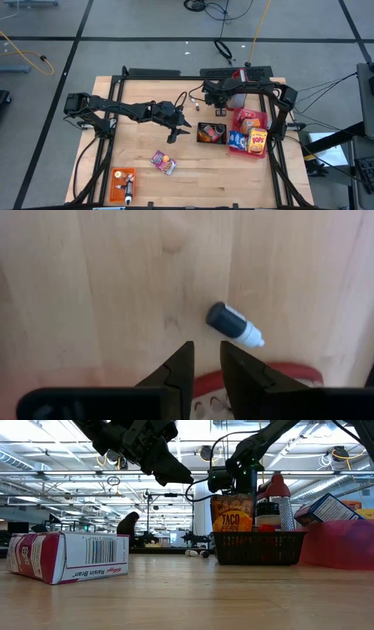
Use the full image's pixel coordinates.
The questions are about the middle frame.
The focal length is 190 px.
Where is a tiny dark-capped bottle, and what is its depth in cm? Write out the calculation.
Position in the image: (234, 324)
Edge pixels: (230, 338), (243, 316)
Size in the image = sqrt((243 - 230)^2 + (338 - 316)^2) = 26 px
Actual size ≈ 1.8 cm
Distance from the camera = focal length * actual size / size in the image = 190 * 1.8 / 26 = 13.2 cm
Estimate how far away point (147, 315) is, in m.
0.133
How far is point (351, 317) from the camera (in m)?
0.162
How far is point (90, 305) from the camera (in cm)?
12.5
